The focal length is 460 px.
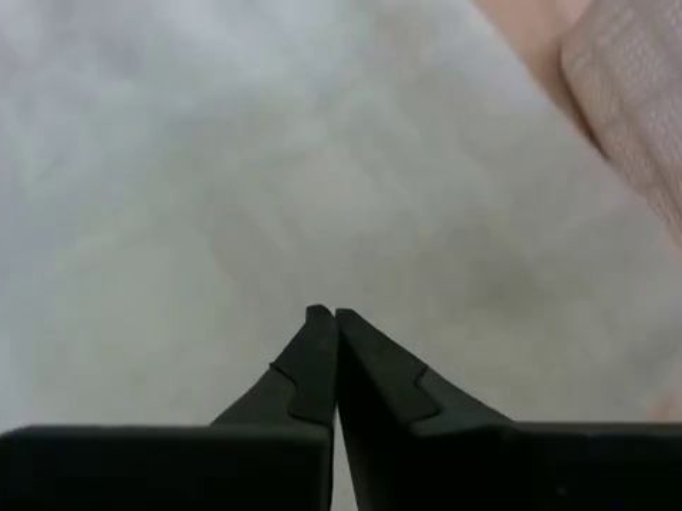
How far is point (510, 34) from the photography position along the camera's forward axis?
0.701 feet

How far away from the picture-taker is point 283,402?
64 millimetres

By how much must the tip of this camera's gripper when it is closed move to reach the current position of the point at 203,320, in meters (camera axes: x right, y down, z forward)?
(-0.056, 0.007, 0.069)

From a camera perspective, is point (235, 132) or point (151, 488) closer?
point (151, 488)

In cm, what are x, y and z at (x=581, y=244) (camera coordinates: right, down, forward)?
(10.2, -0.5, 20.4)

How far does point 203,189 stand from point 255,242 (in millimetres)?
31

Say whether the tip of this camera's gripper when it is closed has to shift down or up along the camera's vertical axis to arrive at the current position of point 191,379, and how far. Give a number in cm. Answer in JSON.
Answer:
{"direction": "down", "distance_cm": 3.0}

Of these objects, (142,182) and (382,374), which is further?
(142,182)

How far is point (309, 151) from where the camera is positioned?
0.642ft

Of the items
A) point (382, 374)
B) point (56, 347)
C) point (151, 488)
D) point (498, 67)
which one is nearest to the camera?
point (151, 488)

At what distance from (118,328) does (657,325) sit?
218 millimetres

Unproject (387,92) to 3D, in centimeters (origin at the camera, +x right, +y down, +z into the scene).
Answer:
(2.0, -7.1, 20.3)

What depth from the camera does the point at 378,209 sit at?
197mm

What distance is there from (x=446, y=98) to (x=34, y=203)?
0.180m

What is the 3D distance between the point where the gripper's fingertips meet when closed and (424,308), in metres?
0.089

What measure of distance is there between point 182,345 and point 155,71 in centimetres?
11.6

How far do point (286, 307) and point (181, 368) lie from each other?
0.156 ft

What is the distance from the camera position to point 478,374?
19.4 centimetres

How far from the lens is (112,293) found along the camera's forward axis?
0.176m

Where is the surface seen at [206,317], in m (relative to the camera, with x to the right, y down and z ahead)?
(-0.053, 0.024, 0.179)

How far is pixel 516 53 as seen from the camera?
21.3cm

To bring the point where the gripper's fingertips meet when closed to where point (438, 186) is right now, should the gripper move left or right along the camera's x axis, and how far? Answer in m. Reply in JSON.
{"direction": "right", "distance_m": 0.039}

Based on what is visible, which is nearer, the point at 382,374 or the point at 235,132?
the point at 382,374

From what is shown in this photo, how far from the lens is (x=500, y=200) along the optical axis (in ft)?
0.668

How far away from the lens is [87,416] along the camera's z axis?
0.560 ft

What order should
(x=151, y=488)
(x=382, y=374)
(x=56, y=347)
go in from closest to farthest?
(x=151, y=488) → (x=382, y=374) → (x=56, y=347)

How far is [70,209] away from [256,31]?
110 mm
